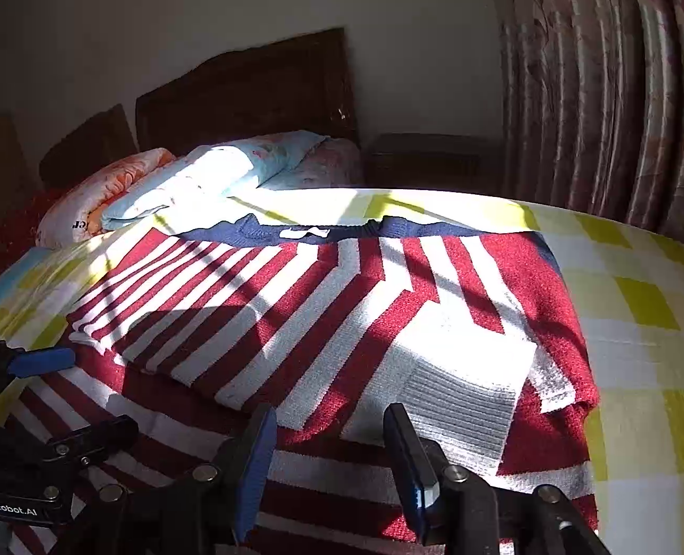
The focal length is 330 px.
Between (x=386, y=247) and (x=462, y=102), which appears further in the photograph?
(x=462, y=102)

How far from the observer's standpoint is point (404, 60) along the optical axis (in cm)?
123.9

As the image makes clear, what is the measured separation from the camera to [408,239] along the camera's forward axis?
0.763 feet

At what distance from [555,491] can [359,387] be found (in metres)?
0.09

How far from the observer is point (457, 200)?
30.7 cm

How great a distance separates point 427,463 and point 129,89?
243.9 cm

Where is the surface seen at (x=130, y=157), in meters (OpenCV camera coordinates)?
(-0.930, -0.581, 1.167)

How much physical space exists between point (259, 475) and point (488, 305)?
5.83 inches

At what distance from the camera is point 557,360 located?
0.405 ft

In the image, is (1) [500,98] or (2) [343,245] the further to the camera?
(1) [500,98]

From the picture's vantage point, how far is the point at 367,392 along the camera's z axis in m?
0.13

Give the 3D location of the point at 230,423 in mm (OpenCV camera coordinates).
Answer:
(-53, 68, 135)

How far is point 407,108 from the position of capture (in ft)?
4.54

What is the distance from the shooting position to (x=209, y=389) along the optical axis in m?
0.14

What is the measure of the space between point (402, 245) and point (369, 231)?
4.4cm

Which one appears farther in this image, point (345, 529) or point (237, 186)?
point (237, 186)

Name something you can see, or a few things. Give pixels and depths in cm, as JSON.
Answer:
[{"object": "dark nightstand", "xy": [431, 162], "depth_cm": 124.8}, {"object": "white ribbed cuff", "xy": [457, 394], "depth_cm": 12.3}, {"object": "dark wooden headboard", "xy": [252, 94], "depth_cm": 142.9}]

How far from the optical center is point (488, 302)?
0.17 metres
